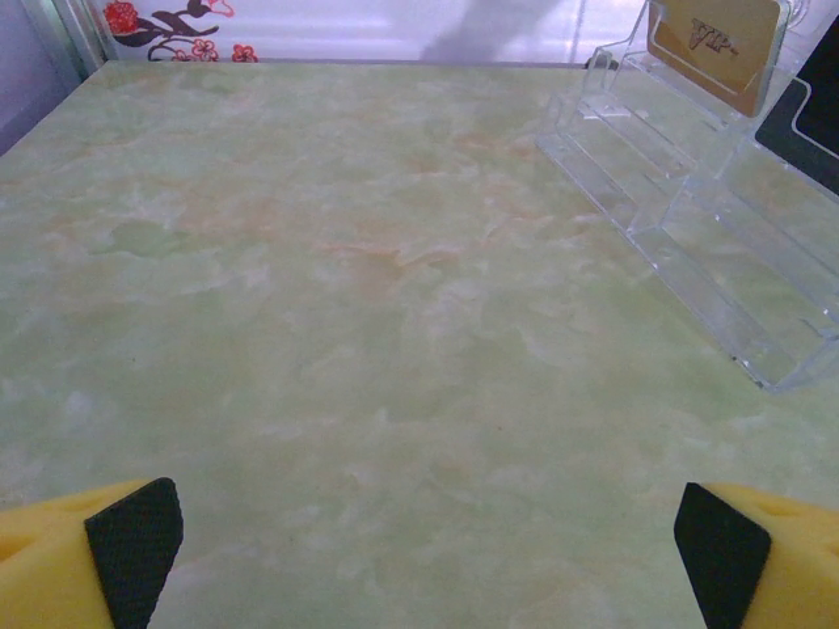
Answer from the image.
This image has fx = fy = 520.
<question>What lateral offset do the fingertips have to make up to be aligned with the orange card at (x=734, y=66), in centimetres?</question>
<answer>Should be 14.6 centimetres right.</answer>
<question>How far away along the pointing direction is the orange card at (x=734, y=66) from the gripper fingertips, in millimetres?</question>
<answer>About 206 millimetres along the axis.</answer>
